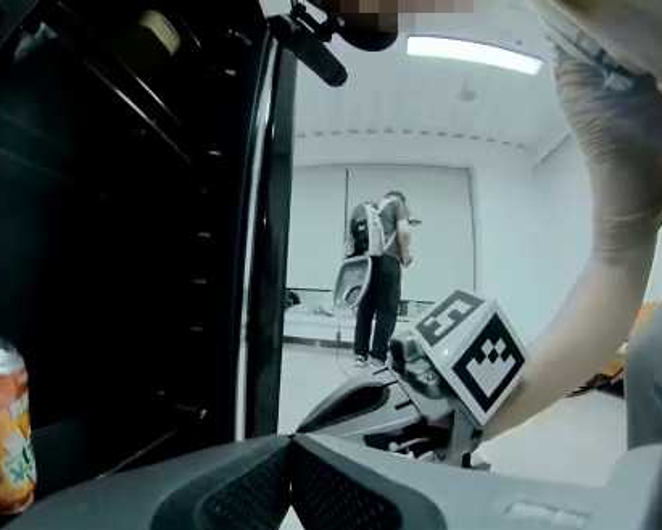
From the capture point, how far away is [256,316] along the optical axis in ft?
1.10

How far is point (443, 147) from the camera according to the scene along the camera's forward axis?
3.36 metres

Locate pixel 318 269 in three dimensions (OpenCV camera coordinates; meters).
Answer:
(-0.180, 0.065, 3.459)

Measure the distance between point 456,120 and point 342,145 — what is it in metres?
1.59

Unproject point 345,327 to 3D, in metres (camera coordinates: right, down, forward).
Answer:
(0.195, 0.788, 3.006)

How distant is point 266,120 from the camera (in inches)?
15.34

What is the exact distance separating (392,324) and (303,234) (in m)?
2.08

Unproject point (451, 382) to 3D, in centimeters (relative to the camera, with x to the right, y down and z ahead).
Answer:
(8.4, 7.5, 14.6)

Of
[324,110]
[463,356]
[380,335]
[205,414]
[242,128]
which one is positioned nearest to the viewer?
[463,356]

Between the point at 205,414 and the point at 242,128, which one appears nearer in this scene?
the point at 205,414

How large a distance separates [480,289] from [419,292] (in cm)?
82.7

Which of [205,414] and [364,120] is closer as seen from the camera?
[205,414]

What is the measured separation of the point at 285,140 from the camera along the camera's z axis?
39.5cm

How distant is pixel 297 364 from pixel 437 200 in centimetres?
292.6

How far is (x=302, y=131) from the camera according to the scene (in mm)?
3382

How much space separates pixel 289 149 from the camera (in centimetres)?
39.5

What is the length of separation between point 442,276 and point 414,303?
535 mm

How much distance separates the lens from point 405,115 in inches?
118.54

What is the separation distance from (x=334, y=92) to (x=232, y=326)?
321.4 centimetres

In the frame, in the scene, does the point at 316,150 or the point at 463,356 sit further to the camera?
the point at 316,150

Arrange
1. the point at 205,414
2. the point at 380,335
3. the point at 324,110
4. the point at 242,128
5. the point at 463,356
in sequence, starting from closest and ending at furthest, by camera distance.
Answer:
the point at 463,356, the point at 205,414, the point at 242,128, the point at 380,335, the point at 324,110

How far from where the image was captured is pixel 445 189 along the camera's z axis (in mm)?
3443

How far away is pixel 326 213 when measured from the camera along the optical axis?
3.57 metres
